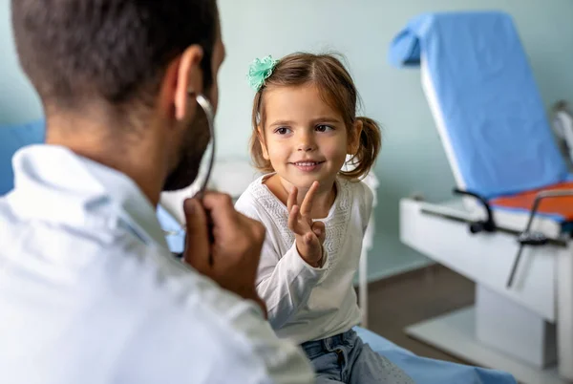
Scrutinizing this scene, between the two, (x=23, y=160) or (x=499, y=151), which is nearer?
(x=23, y=160)

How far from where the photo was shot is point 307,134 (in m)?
1.07

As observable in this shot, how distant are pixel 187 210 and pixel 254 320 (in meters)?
0.20

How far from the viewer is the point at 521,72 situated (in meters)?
2.43

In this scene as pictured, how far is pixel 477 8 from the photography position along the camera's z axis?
297cm

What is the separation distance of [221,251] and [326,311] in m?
0.41

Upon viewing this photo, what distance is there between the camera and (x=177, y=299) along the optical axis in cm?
53

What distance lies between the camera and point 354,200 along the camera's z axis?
1.19 m

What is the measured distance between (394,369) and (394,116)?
170 cm

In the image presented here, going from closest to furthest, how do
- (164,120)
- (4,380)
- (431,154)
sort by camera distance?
1. (4,380)
2. (164,120)
3. (431,154)

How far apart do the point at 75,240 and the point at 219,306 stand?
0.46 feet

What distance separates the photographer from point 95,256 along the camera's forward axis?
54 centimetres

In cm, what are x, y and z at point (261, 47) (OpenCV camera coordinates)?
(-9, -49, 212)

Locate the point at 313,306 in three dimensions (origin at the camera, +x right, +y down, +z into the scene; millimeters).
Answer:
(46, 191, 1055)

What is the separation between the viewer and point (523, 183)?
7.47ft

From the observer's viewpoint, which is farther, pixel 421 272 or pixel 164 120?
pixel 421 272

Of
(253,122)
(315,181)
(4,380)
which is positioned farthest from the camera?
(253,122)

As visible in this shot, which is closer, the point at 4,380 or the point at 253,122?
the point at 4,380

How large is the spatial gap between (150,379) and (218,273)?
21cm

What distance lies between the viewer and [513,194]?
7.25 ft

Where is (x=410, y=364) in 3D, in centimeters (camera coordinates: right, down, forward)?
(25, 35, 127)

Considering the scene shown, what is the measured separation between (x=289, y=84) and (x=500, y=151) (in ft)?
4.69

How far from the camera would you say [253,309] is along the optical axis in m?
0.58
